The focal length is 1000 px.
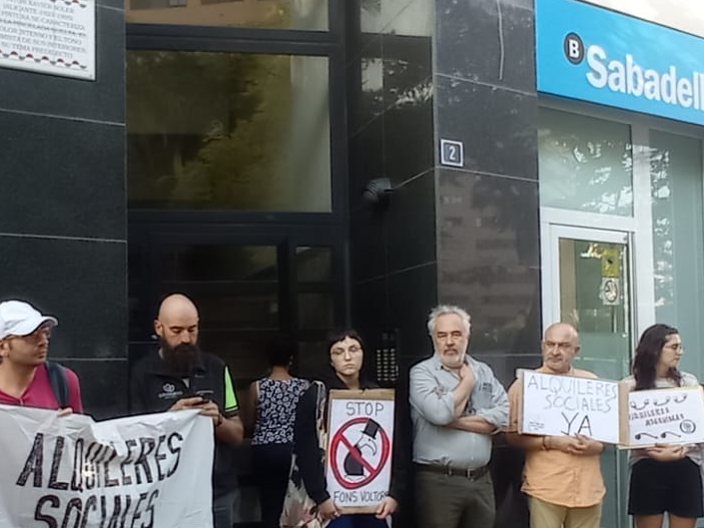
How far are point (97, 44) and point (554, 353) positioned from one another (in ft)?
10.6

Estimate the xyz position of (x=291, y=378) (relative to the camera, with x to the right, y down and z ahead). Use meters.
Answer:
(-0.42, 0.79, 6.84)

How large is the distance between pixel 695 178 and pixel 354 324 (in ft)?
11.2

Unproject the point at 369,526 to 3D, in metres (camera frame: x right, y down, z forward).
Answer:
(0.09, 1.42, 5.35)

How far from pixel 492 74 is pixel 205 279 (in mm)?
2387

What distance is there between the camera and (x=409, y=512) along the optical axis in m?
6.57

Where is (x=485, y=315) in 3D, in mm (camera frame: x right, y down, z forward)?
(827, 334, 6446)

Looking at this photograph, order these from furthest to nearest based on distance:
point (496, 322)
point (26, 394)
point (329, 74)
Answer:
point (329, 74) → point (496, 322) → point (26, 394)

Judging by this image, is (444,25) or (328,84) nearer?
(444,25)

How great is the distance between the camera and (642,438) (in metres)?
6.45

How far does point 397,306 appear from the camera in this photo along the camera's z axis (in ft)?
22.1

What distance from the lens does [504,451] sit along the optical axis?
251 inches

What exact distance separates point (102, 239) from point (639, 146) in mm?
5152

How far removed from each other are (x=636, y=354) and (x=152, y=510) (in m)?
3.55

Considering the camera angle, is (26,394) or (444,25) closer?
(26,394)

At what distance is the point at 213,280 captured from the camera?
7.13 metres

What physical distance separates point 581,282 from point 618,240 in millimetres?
613

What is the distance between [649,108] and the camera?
313 inches

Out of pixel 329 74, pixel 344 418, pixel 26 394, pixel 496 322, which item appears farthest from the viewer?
pixel 329 74

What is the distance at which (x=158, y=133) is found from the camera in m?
7.34

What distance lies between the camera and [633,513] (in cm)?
661

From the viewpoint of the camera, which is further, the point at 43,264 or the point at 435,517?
the point at 435,517

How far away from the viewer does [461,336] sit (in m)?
5.77
